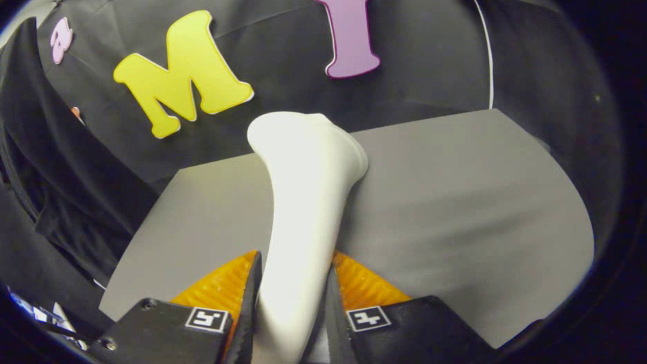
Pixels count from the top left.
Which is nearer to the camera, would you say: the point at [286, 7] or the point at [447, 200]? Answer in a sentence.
Weighing the point at [286, 7] against the point at [447, 200] for camera distance, the nearer is the point at [447, 200].
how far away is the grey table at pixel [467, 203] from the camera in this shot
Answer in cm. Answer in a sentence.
The range from the camera to the grey table at pixel [467, 203] is 12.8 centimetres.
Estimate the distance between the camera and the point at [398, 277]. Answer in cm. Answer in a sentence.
The point at [398, 277] sits 11.2 centimetres from the camera.
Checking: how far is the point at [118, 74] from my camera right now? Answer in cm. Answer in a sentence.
Looking through the camera, the point at [118, 74] is about 35.8 centimetres away.
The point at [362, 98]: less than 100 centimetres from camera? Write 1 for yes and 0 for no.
1
